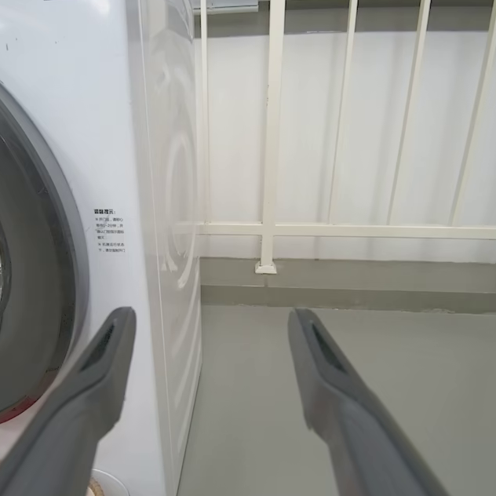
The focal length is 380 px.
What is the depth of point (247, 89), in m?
1.228
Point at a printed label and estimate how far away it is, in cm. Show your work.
Location: (111, 243)
Opposite edges: (108, 208), (111, 252)
Apparent span = √((111 − 108)² + (252 − 208)²) = 44 px
True span ≈ 4.7 cm
Depth = focal length × true span / apparent span = 380 × 4.7 / 44 = 40.6 cm
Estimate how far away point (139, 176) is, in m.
0.384
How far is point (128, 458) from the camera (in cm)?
52.9
